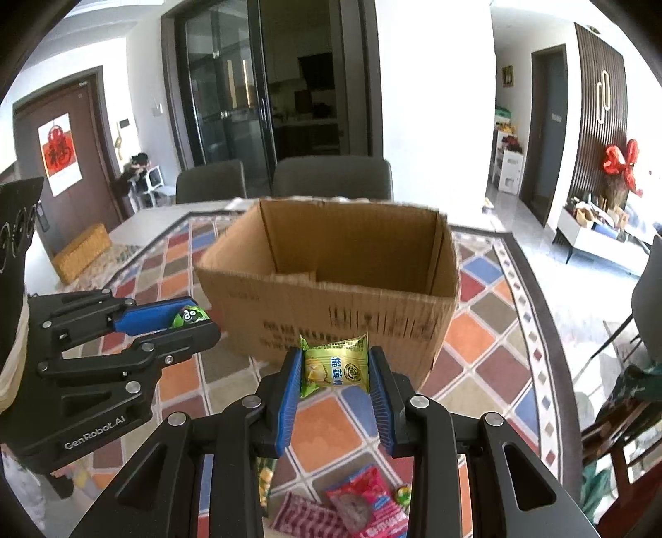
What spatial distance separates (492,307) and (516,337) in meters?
0.065

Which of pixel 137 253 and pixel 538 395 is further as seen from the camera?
pixel 137 253

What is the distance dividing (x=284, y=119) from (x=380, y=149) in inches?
102.36

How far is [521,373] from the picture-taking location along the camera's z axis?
0.810 feet

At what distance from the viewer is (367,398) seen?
257mm

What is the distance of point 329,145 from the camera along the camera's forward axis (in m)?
3.000

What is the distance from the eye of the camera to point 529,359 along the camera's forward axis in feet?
0.851

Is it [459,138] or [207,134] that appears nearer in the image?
[459,138]

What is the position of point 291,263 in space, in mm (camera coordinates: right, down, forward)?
(-62, -31, 365)

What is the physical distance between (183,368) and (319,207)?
28.0 cm

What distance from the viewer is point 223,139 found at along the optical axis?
1516mm

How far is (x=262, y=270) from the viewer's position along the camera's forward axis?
0.342 m

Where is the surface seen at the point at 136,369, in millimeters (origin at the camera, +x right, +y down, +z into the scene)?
(-81, 34, 77)

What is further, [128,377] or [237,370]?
[237,370]

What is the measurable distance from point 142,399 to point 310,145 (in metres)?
3.563

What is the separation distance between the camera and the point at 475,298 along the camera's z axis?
1.169 ft

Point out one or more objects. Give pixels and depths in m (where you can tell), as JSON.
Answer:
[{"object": "open brown cardboard box", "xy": [335, 290], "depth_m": 0.175}, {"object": "red-striped pouch", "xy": [306, 515]}, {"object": "patchwork-patterned tablecloth", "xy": [331, 426], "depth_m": 0.235}, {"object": "pink snack packet", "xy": [364, 503], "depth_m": 0.158}, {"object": "yellow-green snack packet", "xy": [336, 364], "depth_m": 0.110}]

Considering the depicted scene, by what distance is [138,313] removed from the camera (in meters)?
0.117
